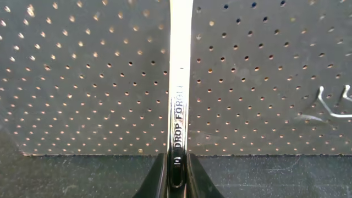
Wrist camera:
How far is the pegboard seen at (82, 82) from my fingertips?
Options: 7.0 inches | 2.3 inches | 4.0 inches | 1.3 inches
7.0 inches
